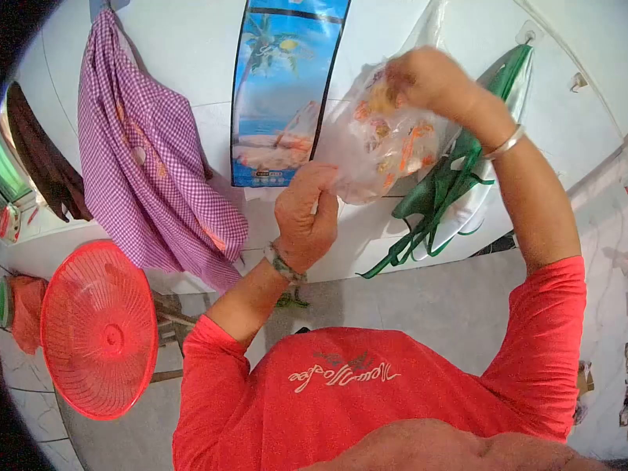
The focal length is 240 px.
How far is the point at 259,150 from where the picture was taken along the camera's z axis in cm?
33.5

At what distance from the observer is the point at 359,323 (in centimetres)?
132.2

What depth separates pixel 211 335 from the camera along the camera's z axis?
0.923 ft

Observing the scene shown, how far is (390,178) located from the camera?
13.39 inches

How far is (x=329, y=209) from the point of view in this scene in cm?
25.5

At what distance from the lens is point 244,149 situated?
0.327 m

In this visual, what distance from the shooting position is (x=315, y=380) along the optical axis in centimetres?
25.1

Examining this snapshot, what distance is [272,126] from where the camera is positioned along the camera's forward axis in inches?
12.12

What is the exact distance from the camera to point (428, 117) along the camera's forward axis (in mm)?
303

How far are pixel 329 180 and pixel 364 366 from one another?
0.774 feet

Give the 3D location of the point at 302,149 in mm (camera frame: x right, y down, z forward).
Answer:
(-20, -126, 343)

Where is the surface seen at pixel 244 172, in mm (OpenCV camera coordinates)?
(-111, -98, 363)

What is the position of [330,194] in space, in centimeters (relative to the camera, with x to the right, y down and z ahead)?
(1.8, -4.4, 25.6)
